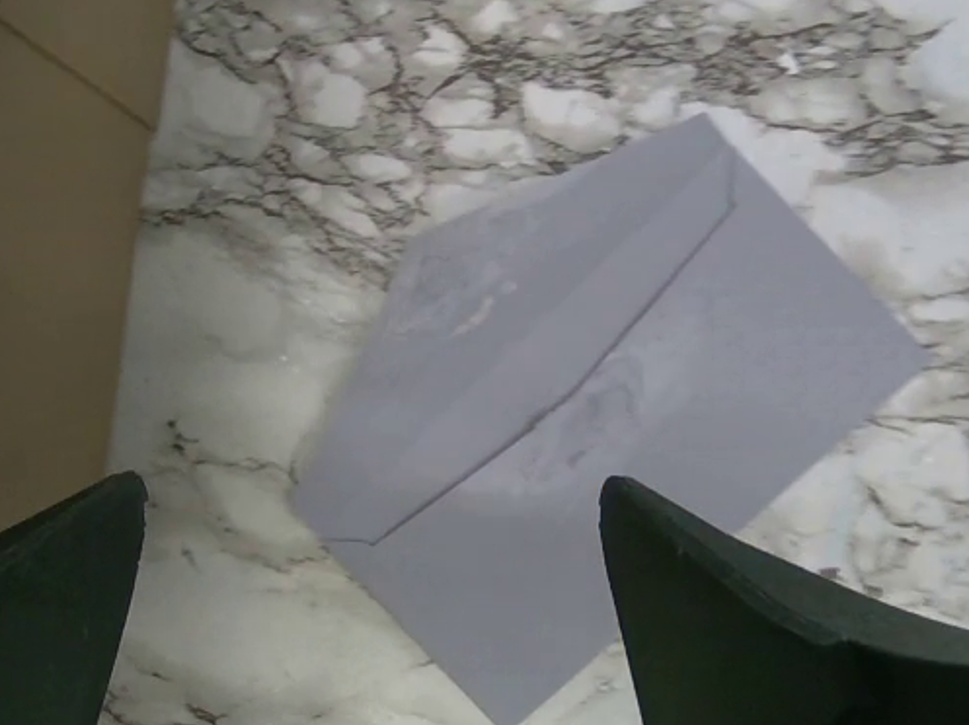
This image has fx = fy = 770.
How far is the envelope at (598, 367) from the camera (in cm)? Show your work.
Physical size ≈ 22.1 cm
Opposite edges: (359, 579), (783, 203)
Size in the image = sqrt((783 - 359)^2 + (579 - 203)^2) = 567 px
Distance = focal length * physical size / size in the image = 770 * 22.1 / 567 = 30.0 cm
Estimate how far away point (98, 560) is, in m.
0.13
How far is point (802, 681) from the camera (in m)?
0.07
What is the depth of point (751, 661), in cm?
8.5
